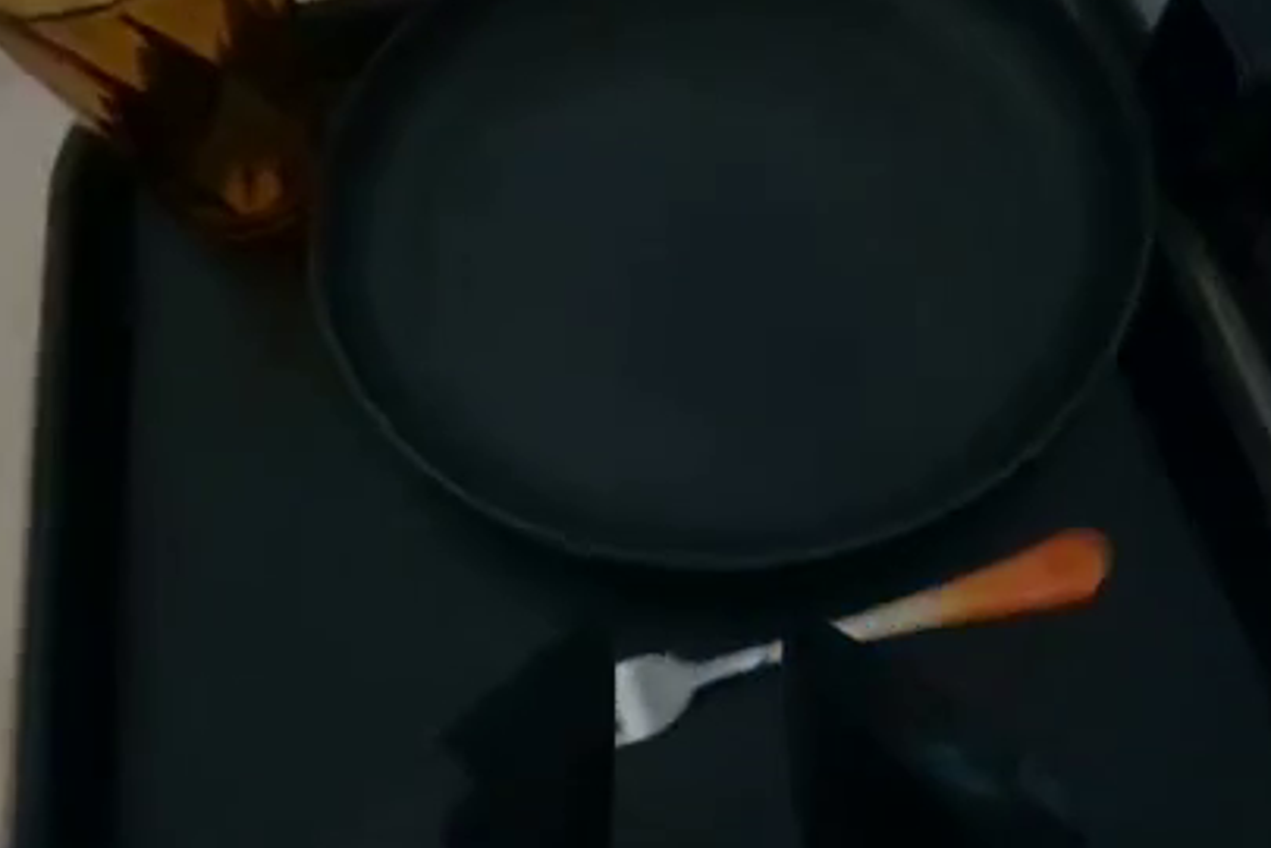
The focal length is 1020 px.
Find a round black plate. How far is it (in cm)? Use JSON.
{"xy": [735, 212], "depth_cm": 34.9}
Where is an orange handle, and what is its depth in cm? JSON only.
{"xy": [1049, 579], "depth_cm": 29.1}
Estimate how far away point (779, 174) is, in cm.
35.4
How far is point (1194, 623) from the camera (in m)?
0.28
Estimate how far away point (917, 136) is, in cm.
35.0
